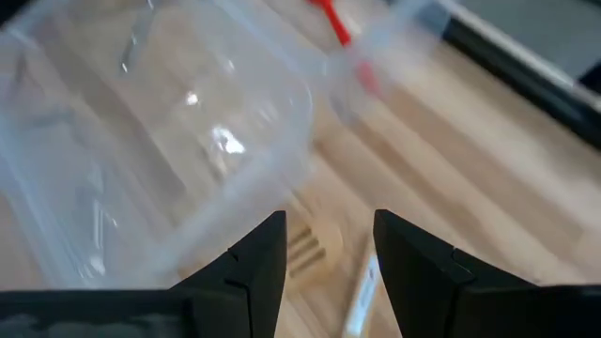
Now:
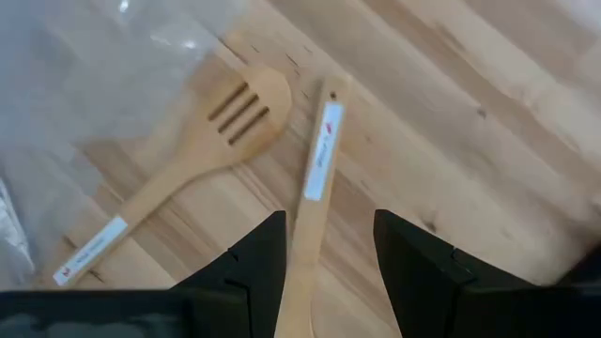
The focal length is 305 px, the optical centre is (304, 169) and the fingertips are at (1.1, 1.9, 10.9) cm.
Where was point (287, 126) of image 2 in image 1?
[339, 267]
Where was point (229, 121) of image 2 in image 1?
[293, 257]
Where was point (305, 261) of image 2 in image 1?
out of view
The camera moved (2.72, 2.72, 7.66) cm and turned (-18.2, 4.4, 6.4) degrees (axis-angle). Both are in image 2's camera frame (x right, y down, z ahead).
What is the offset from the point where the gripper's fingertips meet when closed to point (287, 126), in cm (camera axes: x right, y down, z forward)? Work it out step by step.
In image 1: (339, 267)
Lens distortion: small
With the camera's turn undone = (339, 267) rotated by (18.2, -4.4, -6.4) degrees = (319, 164)
Shift in y = 164 − 126 = 38 px
Pixels from centre = 164 − 169 = -5 px
Depth = (focal length × move down − pixels from centre × move ahead) ÷ shift = (305 × 2.72 − (-5) × 7.66) ÷ 38 = (829.6 − (-38.3)) ÷ 38 = 867.9 ÷ 38 = 22.8 cm
Right of the camera = (x − centre x) × depth ÷ focal length = (287 − 304) × 22.8 ÷ 305 = -1.3 cm
Down from the camera = (y − centre y) × depth ÷ focal length = (126 − 169) × 22.8 ÷ 305 = -3.2 cm
From the fingertips = (right, down, depth) − fingertips = (-1.3, -3.2, 22.8) − (1.1, 1.9, 10.9) = (-2.4, -5.1, 11.9) cm
Between the fingers? no
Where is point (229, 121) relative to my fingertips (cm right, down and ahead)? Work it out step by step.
In image 1: (293, 257)
Lens distortion: small
With the camera's turn undone = (293, 257) rotated by (18.2, -4.4, -6.4) degrees = (274, 160)
Shift in x = 274 − 229 = 45 px
Pixels from centre = 274 − 304 = -30 px
Depth = (focal length × move right − pixels from centre × move ahead) ÷ shift = (305 × 2.72 − (-30) × 7.66) ÷ 45 = (829.6 − (-229.8)) ÷ 45 = 1059.4 ÷ 45 = 23.5 cm
Right of the camera = (x − centre x) × depth ÷ focal length = (229 − 304) × 23.5 ÷ 305 = -5.8 cm
Down from the camera = (y − centre y) × depth ÷ focal length = (121 − 169) × 23.5 ÷ 305 = -3.7 cm
From the fingertips = (right, down, depth) − fingertips = (-5.8, -3.7, 23.5) − (1.1, 1.9, 10.9) = (-6.9, -5.6, 12.6) cm
Between the fingers? no
